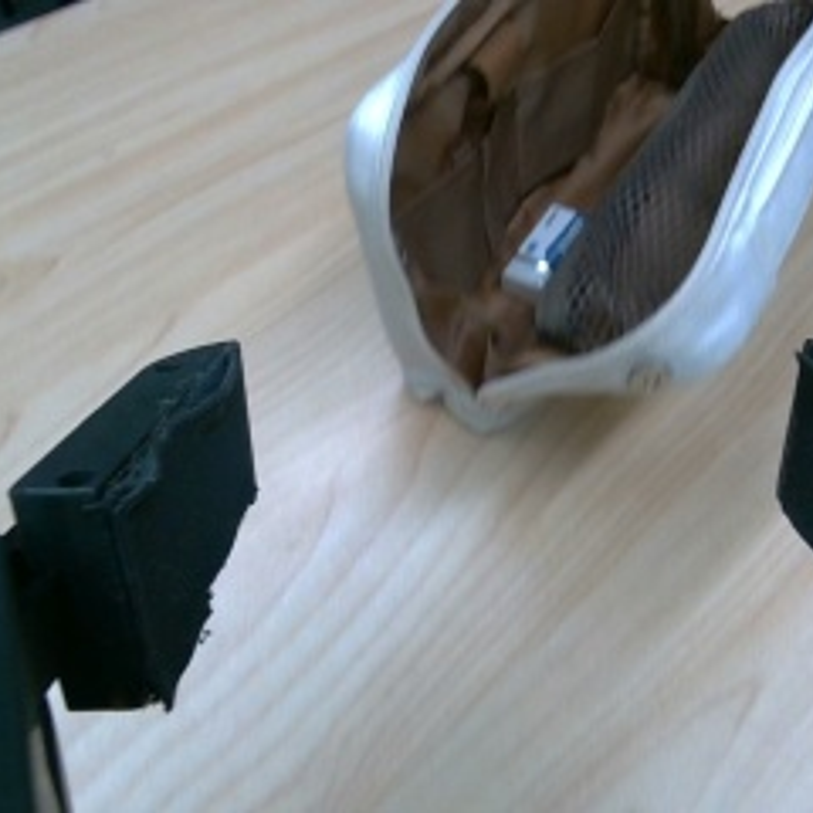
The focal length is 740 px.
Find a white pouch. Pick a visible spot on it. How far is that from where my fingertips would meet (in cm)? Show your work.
Where the fingertips would meet: at (533, 420), depth ~ 11.2 cm
White pouch: at (509, 133), depth ~ 26.1 cm
Forward = object depth - fingertip depth = 26.1 - 11.2 = 14.9 cm
Right of the fingertips ~ 0.5 cm
Down from the fingertips ~ -9.9 cm
Total distance = sqrt(forward**2 + right**2 + down**2) = sqrt(14.9**2 + 0.5**2 + (-9.9)**2) = 17.9 cm
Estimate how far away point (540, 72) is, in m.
0.259
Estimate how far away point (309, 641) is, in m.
0.212
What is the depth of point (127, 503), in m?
0.070
